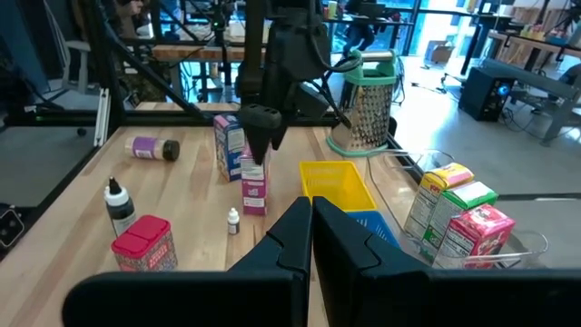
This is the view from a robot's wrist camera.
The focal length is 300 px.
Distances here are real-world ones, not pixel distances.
distance pixel [448, 58] and pixel [67, 145]
No need to be exact. ~5.1 metres
At what distance from the camera does pixel [67, 145] appear? No need to be exact. ~2.3 metres
Please compute the straight-line distance between pixel [324, 155] and pixel [526, 85]. No need to be exact. ~3.4 metres
Pixel [526, 85] — depth? No need to be exact. ~3.0 metres
What's the depth of pixel [324, 155] in this frame? No need to be exact. ~0.7 metres
Tell me how far into the scene pixel [73, 103] sits, measured from the camera. No need to be exact. ~2.4 metres
Determine the distance from pixel [554, 20] to pixel [73, 103]. No need to be exact. ~4.5 metres
From this vantage point, how far off is pixel [554, 20]? No need to be exact. ~2.8 metres
